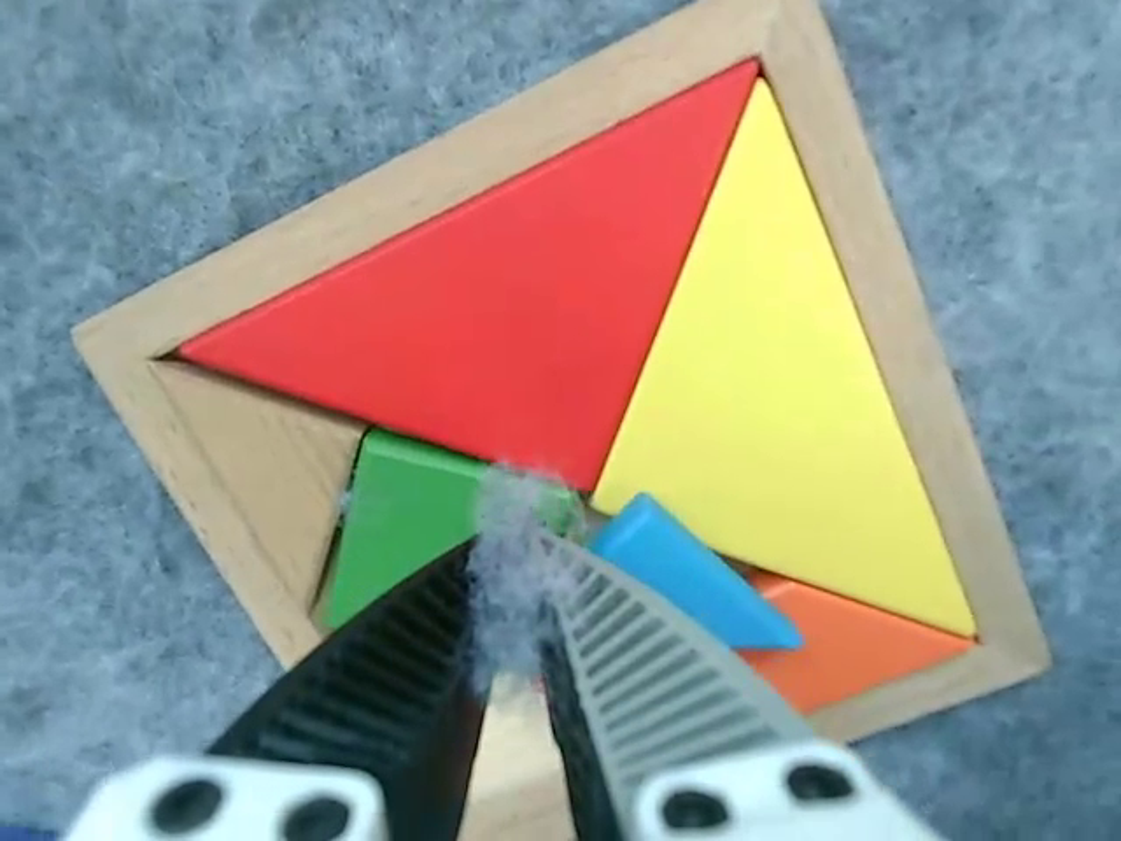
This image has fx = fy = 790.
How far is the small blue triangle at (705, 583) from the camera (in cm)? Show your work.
Physical size ≈ 3.7 cm
Endpoints: (613, 519), (800, 649)
Size in pixels = √((800 − 613)² + (649 − 519)²) = 228 px
Depth = focal length × physical size / size in pixels = 790 × 3.7 / 228 = 12.8 cm
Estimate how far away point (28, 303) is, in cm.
12.8
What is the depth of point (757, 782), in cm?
7.4
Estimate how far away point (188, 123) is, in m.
0.12
